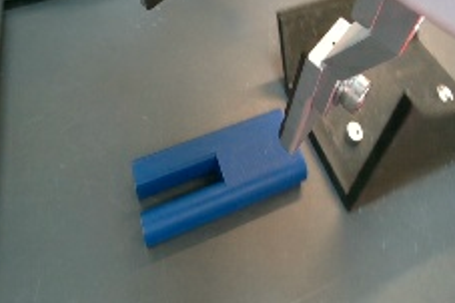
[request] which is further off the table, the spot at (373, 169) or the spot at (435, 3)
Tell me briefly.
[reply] It's the spot at (435, 3).
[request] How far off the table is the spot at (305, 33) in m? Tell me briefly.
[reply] Its height is 0.026 meters.
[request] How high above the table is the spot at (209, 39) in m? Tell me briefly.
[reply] It's 0.000 meters up.
